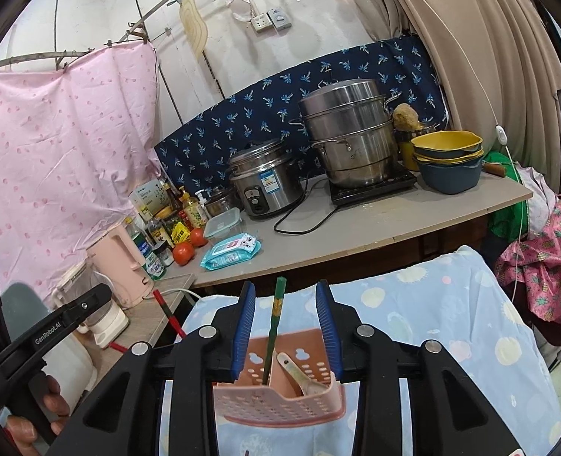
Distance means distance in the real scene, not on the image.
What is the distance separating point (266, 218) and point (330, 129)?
40.6 centimetres

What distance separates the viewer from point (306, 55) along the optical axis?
0.87 meters

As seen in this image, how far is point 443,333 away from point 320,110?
615 mm

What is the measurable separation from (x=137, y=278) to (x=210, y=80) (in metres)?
0.99

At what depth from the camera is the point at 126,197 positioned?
93.7 cm

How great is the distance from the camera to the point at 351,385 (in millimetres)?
257

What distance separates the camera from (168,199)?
1.13 metres

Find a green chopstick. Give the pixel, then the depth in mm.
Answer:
(273,331), 217 mm

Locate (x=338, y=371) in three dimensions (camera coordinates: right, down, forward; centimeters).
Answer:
(1.9, 4.7, 6.3)

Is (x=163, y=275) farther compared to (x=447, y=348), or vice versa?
(x=163, y=275)

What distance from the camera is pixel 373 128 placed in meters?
0.57

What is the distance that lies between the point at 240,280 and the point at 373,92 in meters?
0.66

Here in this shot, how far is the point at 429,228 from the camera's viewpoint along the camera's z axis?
1.501 feet

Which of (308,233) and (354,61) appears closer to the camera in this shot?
(308,233)

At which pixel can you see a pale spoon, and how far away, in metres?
[297,369], 0.236 metres

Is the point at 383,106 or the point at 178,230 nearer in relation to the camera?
the point at 383,106

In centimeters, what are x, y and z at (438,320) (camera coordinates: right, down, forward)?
(24.7, 14.4, 27.7)

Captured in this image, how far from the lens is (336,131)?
60.2cm

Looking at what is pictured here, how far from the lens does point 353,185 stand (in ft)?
2.24
